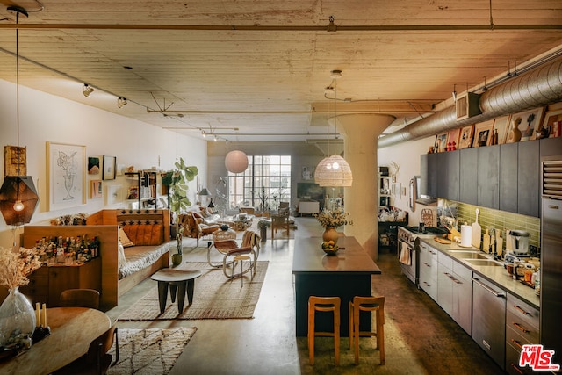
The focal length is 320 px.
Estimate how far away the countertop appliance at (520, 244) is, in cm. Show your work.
Edges: (518, 230), (518, 256)
Physical span ≈ 31.8 cm
Span in pixels = 256 - 230 = 26 px
Distance from the camera = focal length * physical span / span in pixels = 320 * 31.8 / 26 = 391.4 cm
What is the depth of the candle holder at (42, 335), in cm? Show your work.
Edges: (31, 338), (49, 327)
Physical span ≈ 18.2 cm
Span in pixels = sqrt((49 - 31)^2 + (338 - 327)^2) = 21 px
Distance from the camera = focal length * physical span / span in pixels = 320 * 18.2 / 21 = 277.3 cm
